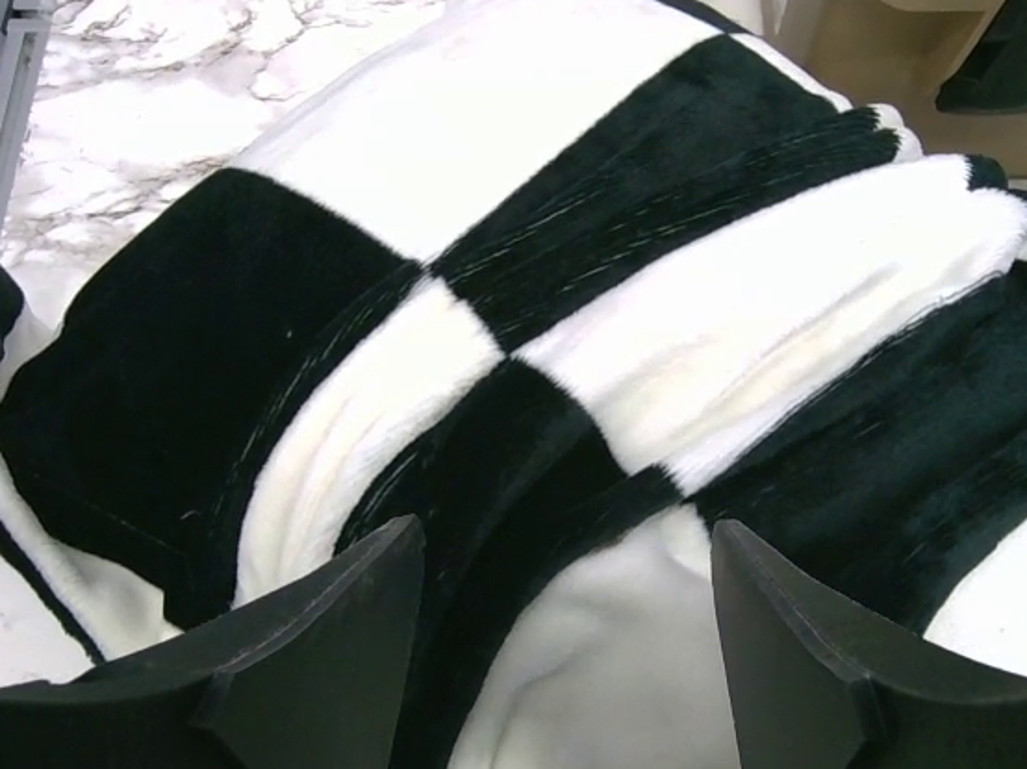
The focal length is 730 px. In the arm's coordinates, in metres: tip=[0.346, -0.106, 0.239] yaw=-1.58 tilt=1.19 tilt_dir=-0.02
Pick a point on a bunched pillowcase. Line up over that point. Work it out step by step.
Bunched pillowcase: pixel (557, 306)
Where the gripper would land: (568, 559)
Error right in the picture ≈ -0.004 m
Error up in the picture ≈ 0.071 m
Picture right, in the arm's axes = (cos(yaw), sin(yaw)) = (cos(-1.58), sin(-1.58)) = (-0.009, -1.000)
Picture up, in the arm's axes = (-sin(yaw), cos(yaw)) = (1.000, -0.009)
Move = error right · picture right + error up · picture up = -0.004 · (-0.009, -1.000) + 0.071 · (1.000, -0.009) = (0.071, 0.003) m
Target = tip + move = (0.346, -0.106) + (0.071, 0.003) = (0.417, -0.103) m
Distance to move = √(0.071² + 0.003²) = 0.071 m
Lined up to begin with (within 0.02 m)? 0.071 ≥ 0.02, so no
